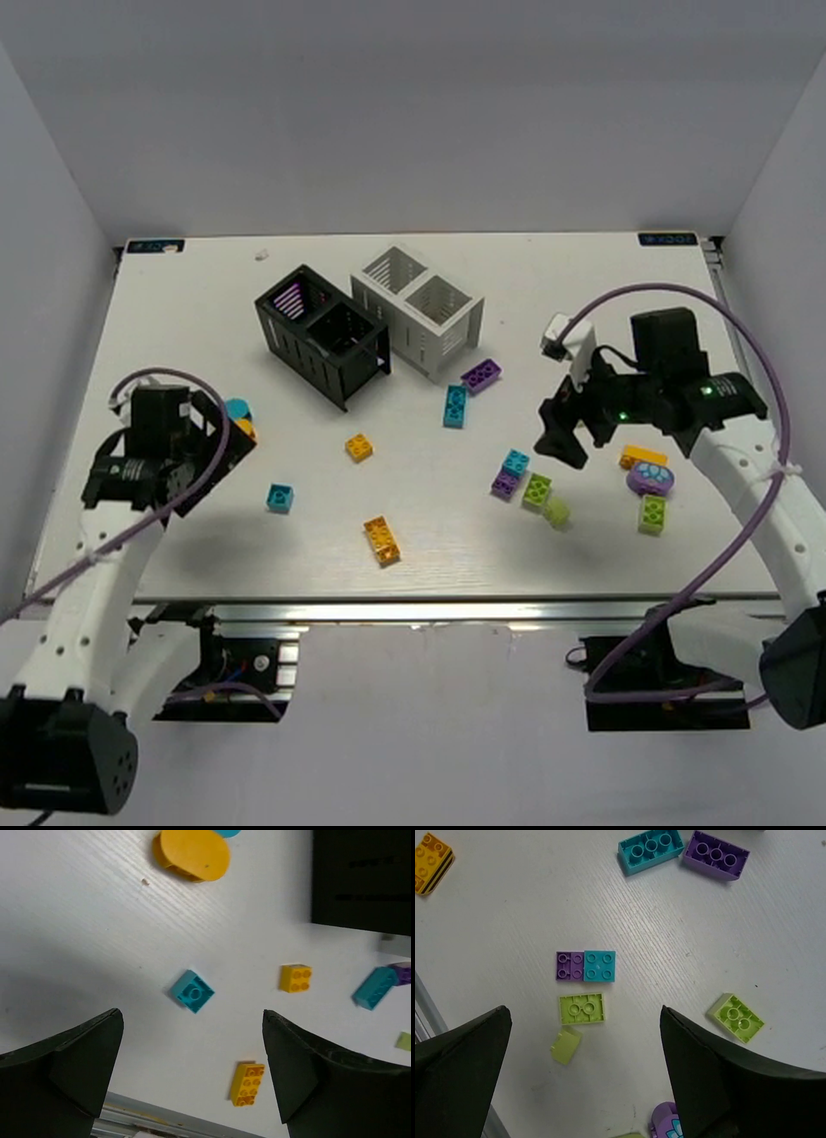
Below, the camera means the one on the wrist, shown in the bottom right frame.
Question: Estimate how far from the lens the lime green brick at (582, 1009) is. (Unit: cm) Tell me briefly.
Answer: About 31.0 cm from the camera.

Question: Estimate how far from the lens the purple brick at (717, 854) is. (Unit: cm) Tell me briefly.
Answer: About 30.2 cm from the camera.

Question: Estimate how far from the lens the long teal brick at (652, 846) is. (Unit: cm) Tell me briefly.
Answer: About 30.9 cm from the camera.

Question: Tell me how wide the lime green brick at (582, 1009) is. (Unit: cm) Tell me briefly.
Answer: About 3.1 cm, judging by the image.

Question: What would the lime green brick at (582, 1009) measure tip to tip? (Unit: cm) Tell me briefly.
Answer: 4.8 cm.

